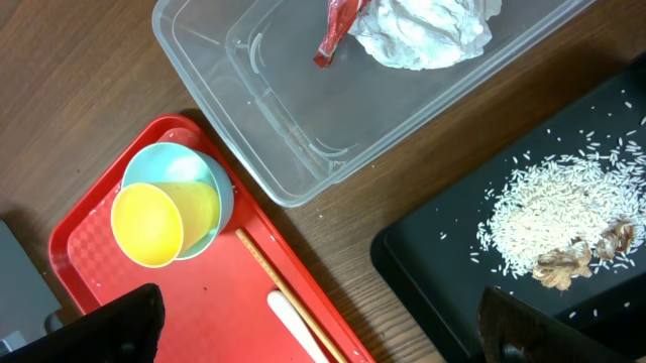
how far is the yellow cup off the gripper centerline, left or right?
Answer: Left: 0.141 meters
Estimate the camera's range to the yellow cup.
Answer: About 0.295 meters
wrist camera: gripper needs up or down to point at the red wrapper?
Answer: Up
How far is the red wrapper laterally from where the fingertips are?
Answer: Right: 0.015 meters
